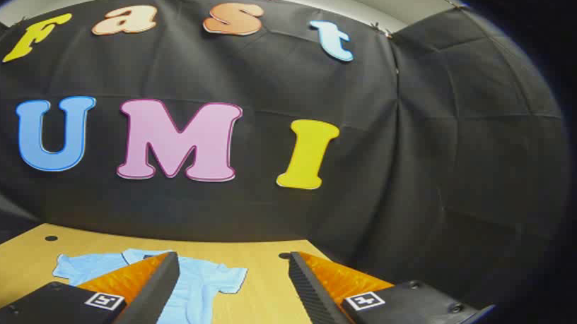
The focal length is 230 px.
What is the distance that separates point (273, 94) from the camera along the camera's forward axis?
2.383ft

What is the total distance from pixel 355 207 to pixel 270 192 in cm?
39.7

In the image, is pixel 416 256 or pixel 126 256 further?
pixel 416 256

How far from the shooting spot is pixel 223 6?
61.4cm

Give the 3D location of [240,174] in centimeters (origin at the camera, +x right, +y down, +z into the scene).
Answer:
(-15.4, 4.7, 71.9)

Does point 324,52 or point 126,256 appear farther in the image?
point 324,52

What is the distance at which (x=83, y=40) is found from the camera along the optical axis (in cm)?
42.6

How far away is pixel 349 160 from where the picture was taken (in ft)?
2.89

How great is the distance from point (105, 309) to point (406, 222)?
1.03m

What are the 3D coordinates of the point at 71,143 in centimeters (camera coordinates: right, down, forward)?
(-66.5, -7.4, 45.6)

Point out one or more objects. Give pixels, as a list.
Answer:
- table [261,322]

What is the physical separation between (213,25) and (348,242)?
1132 mm

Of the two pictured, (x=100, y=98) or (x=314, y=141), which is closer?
(x=100, y=98)

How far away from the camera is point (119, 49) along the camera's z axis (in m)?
0.52

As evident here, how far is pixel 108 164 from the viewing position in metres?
0.54

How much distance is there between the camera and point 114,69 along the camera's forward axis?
1.699 feet

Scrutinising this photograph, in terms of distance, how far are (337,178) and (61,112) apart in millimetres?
1036

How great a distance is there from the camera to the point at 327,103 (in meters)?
0.81
